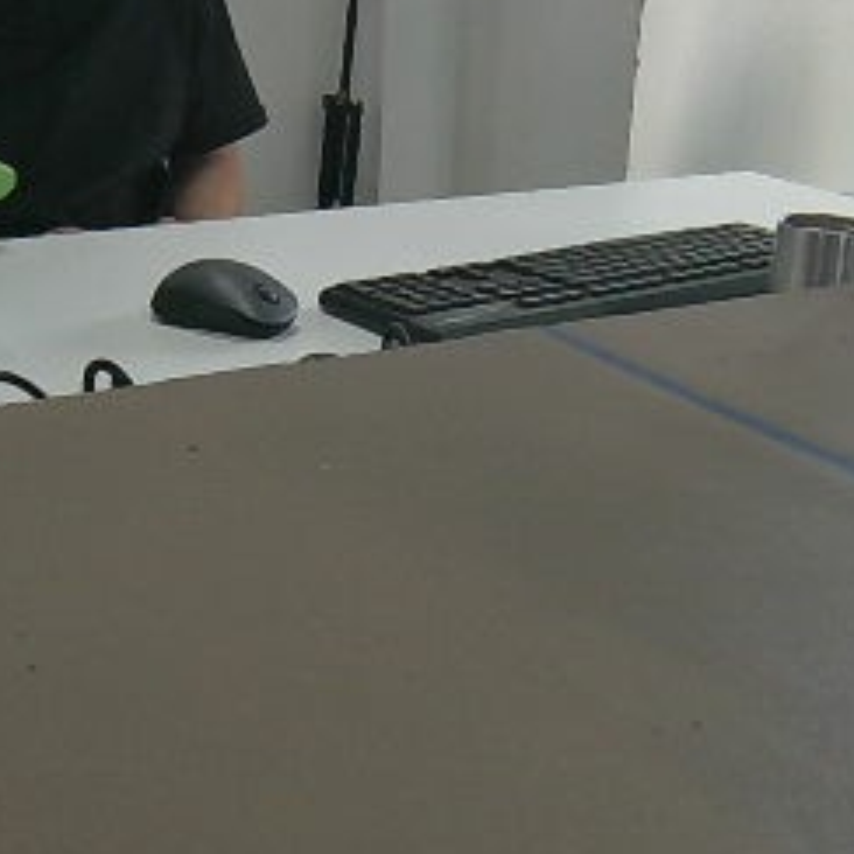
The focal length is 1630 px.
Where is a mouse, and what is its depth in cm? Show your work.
Pixel: (229, 299)
Edges: (157, 286), (296, 306)
Apparent size = sqrt((296 - 157)^2 + (306 - 286)^2) = 140 px
Real size: about 9.5 cm
Distance = focal length * real size / apparent size = 1630 * 9.5 / 140 = 110.6 cm
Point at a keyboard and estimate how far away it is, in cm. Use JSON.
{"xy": [701, 264], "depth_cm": 126.6}
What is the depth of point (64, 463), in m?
0.591
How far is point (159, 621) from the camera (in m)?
0.478
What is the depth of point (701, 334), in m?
0.779
